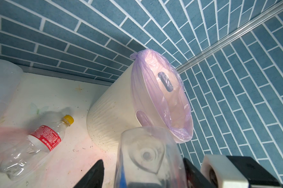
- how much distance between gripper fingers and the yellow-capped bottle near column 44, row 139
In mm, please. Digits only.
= 281
